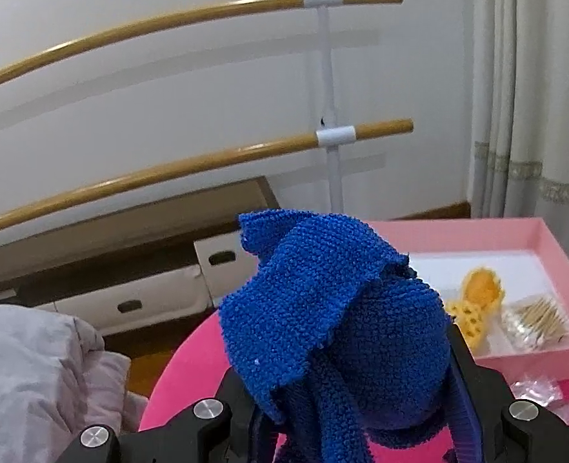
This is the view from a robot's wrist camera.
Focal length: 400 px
### Give the depth of the spot at (437, 124) relative to the camera. (in centimetres) Don't use digits.
one hundred sixty-nine centimetres

### farther from camera: the spot at (258, 451) than the spot at (124, 264)? (Y/N)
N

### Quick one: depth of the spot at (75, 65)? (in centimetres) Don't use digits.
one hundred twenty-six centimetres

### Is the spot at (120, 340) at less than 300 centimetres from the camera? (Y/N)
Y

